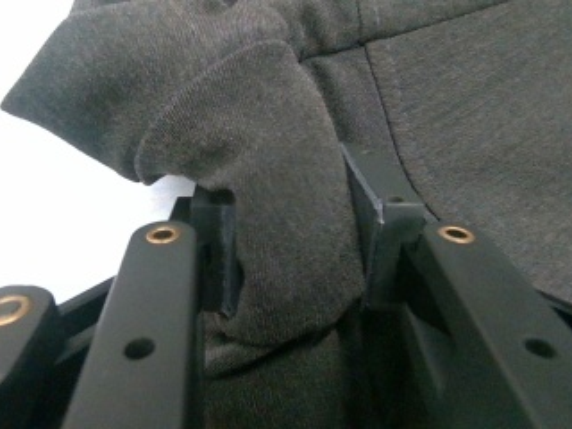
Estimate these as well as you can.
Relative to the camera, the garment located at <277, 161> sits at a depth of 3.5in.
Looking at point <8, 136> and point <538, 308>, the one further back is point <8, 136>.
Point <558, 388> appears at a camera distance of 2.0in.
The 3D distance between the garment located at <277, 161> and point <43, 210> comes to 3.6in.
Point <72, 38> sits 3.2in from the camera.
